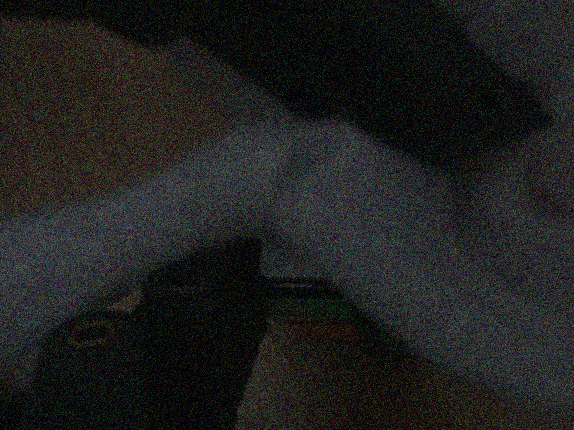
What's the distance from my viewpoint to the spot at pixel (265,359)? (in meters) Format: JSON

{"answer_m": 0.146}

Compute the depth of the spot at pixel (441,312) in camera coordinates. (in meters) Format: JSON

{"answer_m": 0.062}

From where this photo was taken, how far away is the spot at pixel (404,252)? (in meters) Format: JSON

{"answer_m": 0.062}

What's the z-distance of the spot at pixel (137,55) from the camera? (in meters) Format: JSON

{"answer_m": 0.198}

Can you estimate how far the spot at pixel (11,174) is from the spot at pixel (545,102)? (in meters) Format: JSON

{"answer_m": 0.168}

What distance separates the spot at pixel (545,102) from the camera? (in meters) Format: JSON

{"answer_m": 0.065}

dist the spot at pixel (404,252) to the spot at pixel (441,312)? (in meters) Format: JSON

{"answer_m": 0.008}

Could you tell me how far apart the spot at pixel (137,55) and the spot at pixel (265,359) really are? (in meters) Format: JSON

{"answer_m": 0.117}

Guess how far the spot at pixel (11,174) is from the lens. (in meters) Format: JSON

{"answer_m": 0.183}

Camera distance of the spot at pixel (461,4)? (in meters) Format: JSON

{"answer_m": 0.059}

